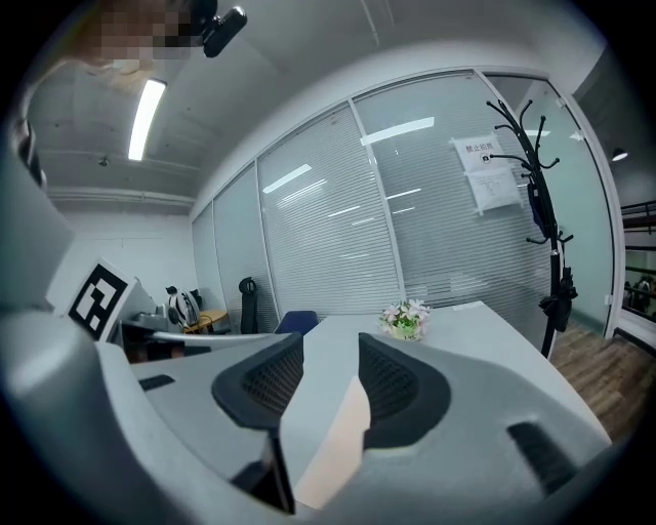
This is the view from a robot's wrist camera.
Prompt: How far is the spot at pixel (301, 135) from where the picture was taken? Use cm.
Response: Around 111.6 cm

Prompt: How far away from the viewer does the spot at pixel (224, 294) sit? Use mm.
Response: Around 1758 mm

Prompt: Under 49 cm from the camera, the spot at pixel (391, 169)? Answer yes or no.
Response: No

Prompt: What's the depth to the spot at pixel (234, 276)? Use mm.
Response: Around 1614 mm

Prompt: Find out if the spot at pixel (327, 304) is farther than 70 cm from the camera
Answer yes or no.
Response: Yes

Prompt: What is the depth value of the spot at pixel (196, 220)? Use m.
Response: Around 2.215 m

